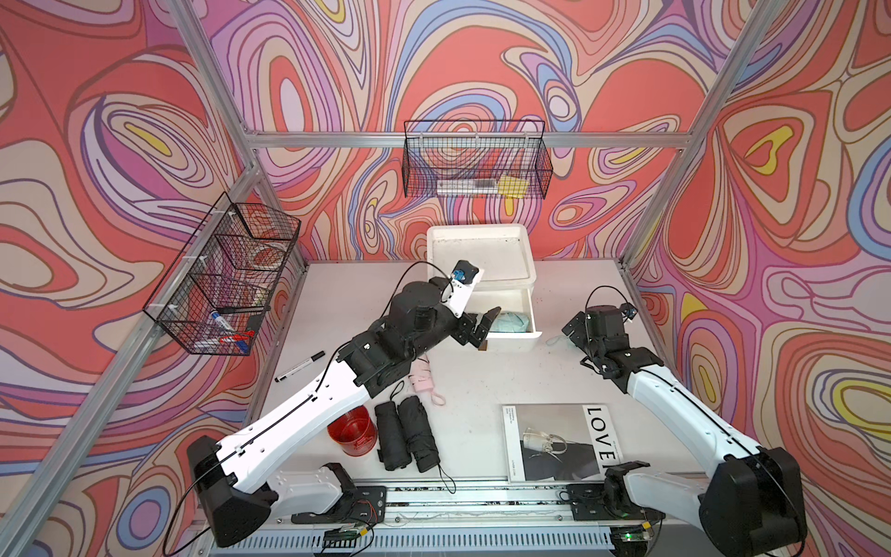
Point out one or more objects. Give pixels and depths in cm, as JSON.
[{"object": "black white magazine", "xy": [541, 443], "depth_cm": 79.6}, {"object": "transparent box in basket", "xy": [477, 186], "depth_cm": 83.8}, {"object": "yellow item in basket", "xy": [512, 186], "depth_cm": 92.4}]
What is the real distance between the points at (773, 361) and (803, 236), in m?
0.26
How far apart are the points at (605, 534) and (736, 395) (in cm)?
43.8
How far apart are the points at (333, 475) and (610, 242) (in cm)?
111.6
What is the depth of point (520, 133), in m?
0.91
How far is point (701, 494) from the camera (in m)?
0.48
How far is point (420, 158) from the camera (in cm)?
98.1
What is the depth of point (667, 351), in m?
1.03
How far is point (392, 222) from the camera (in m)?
1.15
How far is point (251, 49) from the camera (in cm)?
76.6
